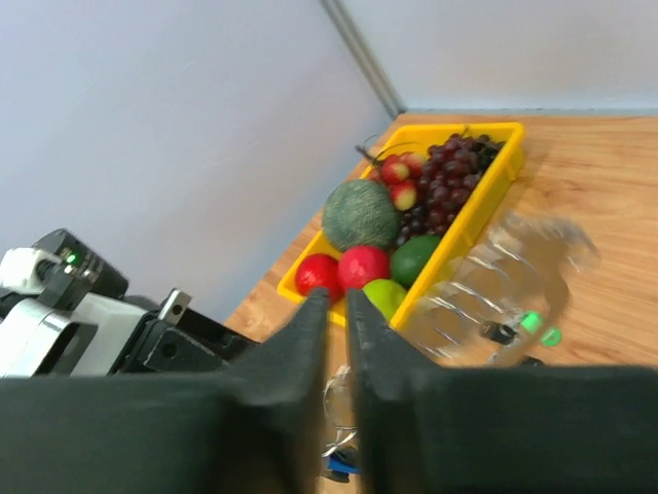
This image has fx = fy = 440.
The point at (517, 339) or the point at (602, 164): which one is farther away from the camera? point at (602, 164)
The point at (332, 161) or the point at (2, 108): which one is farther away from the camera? point at (332, 161)
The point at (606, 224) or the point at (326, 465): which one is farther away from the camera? point at (606, 224)
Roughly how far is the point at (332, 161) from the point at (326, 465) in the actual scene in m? 0.773
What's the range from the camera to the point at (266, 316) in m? 0.770
